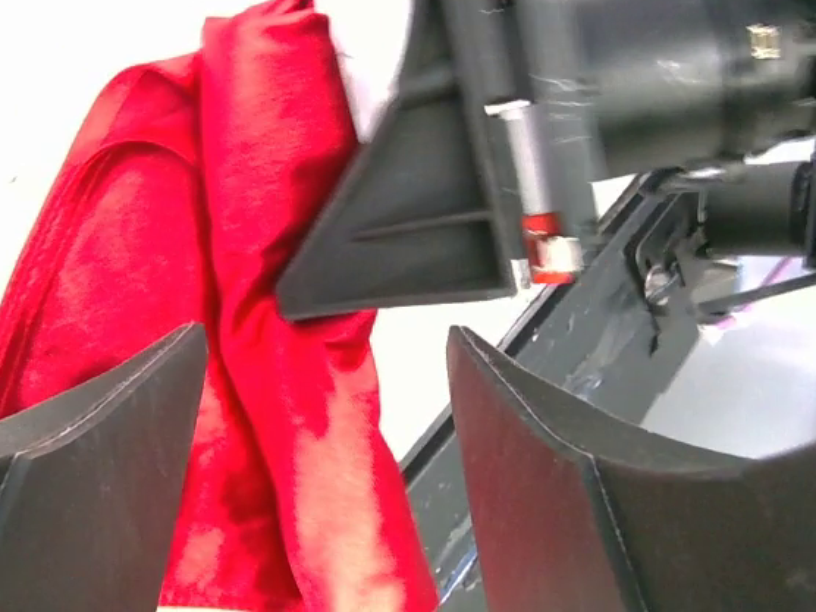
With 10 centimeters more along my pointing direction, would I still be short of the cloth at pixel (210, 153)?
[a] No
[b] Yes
a
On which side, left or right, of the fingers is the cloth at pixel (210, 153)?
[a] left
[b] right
a
